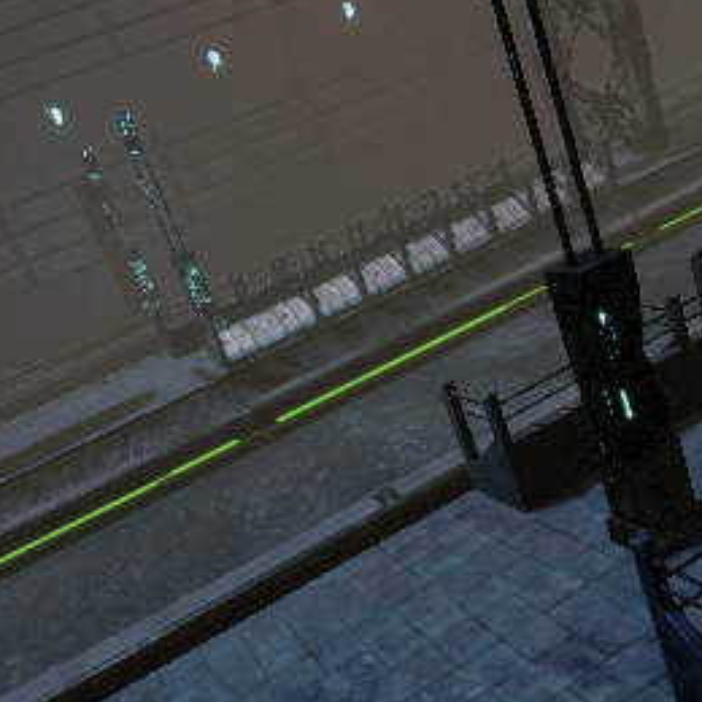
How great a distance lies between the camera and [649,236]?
65.8 ft

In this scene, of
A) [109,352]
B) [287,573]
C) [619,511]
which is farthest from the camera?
[109,352]

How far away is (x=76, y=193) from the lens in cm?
3069

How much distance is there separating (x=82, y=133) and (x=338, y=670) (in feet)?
90.1

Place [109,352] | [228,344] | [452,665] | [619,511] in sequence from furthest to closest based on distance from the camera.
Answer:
[109,352]
[228,344]
[619,511]
[452,665]

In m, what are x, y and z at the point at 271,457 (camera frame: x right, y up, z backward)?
(-1.47, -2.05, -15.90)

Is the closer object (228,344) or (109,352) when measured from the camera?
(228,344)

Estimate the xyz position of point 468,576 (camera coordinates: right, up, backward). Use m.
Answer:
(1.07, -2.09, -7.70)

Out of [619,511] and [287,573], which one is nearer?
[619,511]

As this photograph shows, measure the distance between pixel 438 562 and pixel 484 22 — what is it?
1268 inches

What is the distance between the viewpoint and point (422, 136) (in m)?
35.8

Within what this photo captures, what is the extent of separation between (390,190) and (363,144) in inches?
84.0

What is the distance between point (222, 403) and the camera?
1819 cm

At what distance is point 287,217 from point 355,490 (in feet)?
72.8

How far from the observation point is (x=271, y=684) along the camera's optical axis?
23.7ft

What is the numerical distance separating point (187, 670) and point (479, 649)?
2922 mm

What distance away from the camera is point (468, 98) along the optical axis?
36.2m

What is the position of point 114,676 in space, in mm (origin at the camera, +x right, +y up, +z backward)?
(-2694, -3750, -9599)

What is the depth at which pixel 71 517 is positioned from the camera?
51.7 feet

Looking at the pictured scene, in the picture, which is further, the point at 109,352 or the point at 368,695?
the point at 109,352

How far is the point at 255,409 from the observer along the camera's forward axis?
54.6 ft

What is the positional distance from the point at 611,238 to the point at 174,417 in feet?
33.9

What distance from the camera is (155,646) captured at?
31.1 ft
